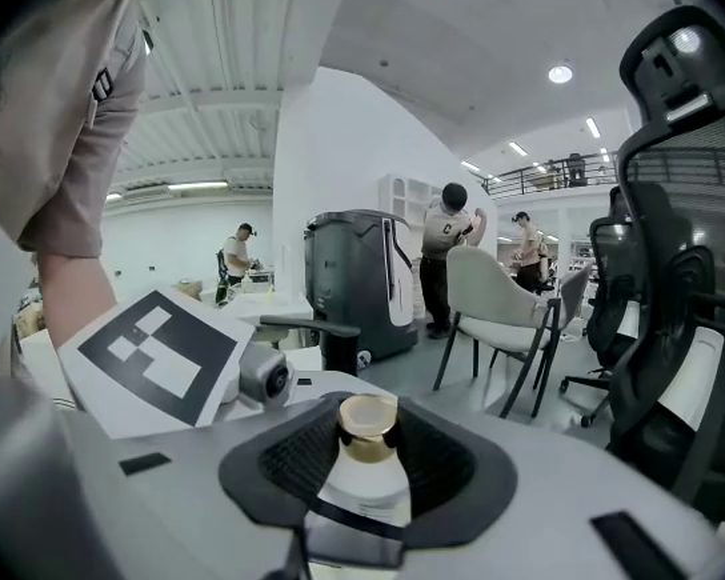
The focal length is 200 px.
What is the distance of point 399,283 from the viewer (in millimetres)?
1387

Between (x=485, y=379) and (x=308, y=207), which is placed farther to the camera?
(x=308, y=207)

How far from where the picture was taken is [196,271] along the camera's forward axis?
366.7 centimetres

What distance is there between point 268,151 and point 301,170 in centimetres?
206.8

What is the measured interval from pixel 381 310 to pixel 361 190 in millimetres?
1809

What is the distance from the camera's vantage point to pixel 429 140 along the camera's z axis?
9.160 feet

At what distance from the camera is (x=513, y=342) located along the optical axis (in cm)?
66.6

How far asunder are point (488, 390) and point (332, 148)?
2835 millimetres

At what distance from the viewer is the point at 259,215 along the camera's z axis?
407.1 cm

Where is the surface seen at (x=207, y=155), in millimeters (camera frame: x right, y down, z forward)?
(-2590, -2279, 2572)

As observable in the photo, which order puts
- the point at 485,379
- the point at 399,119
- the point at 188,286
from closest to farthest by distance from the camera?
the point at 485,379 < the point at 399,119 < the point at 188,286

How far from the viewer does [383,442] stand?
8.9 centimetres

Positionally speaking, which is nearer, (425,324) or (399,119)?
(425,324)

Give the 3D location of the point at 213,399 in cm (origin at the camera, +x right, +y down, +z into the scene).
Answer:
(-6.1, 4.3, 6.5)

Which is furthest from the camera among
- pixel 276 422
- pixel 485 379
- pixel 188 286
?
pixel 188 286

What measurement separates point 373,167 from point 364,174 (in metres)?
0.183

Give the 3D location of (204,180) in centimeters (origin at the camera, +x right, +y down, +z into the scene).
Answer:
(-276.1, -194.5, 281.3)

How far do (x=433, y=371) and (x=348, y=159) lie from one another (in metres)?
2.515

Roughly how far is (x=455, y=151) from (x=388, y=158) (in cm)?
414.5

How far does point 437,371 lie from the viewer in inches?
48.30

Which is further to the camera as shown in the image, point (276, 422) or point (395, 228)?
point (395, 228)

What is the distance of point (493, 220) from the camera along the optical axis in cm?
363.4

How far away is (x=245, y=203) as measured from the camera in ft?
12.883
